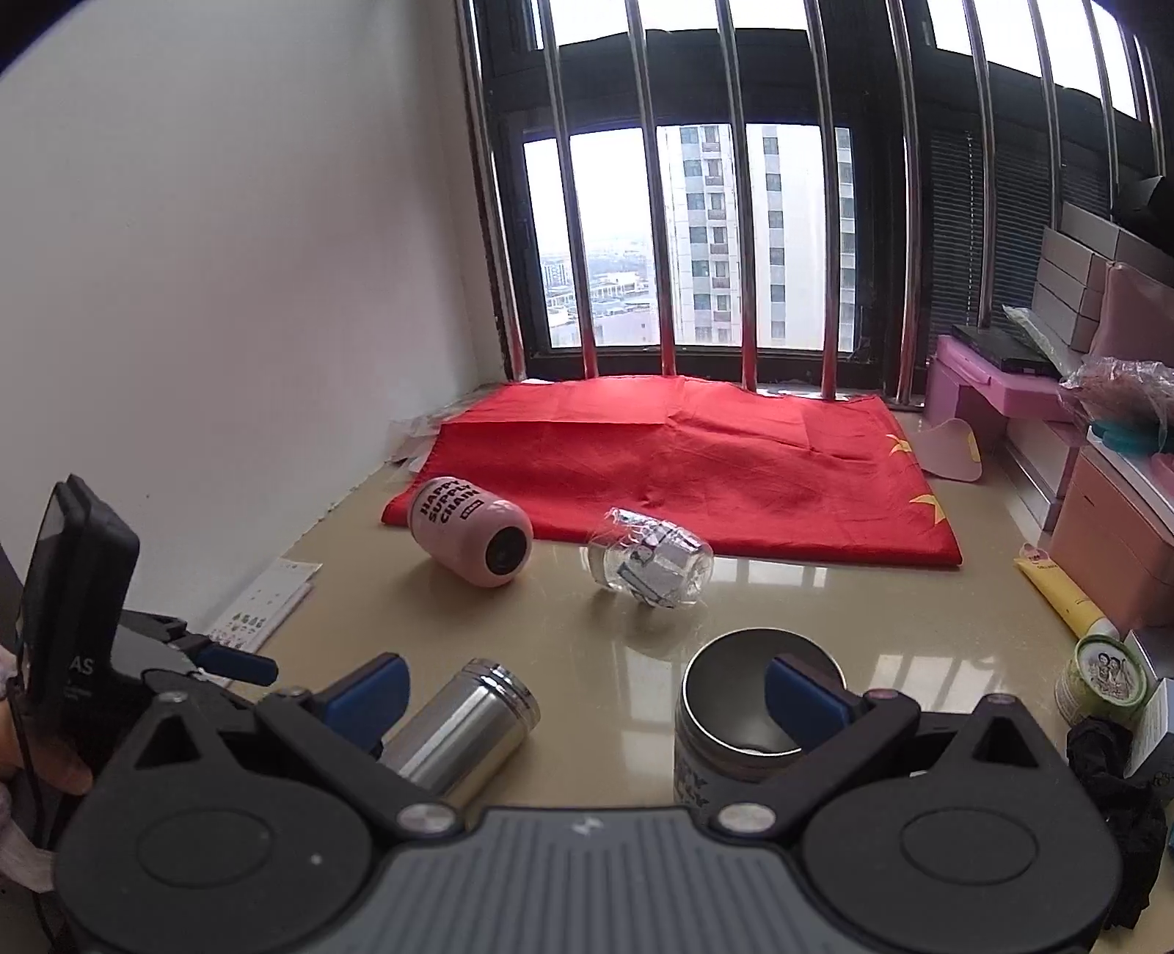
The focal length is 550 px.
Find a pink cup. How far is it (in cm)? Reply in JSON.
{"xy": [470, 531], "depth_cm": 46.0}
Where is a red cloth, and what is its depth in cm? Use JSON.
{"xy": [784, 478], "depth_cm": 58.9}
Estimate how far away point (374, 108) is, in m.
0.605
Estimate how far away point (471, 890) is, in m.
0.044
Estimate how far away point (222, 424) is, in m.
0.491
